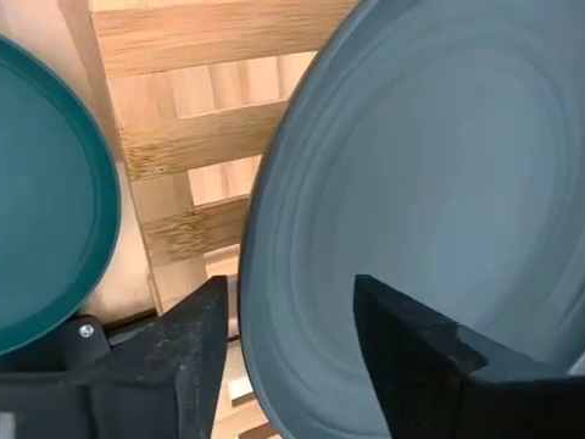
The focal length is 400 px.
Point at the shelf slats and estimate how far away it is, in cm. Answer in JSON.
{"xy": [200, 134], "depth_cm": 11.1}
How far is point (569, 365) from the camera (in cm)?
18.0
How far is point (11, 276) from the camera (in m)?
0.262
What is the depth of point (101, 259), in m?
0.258
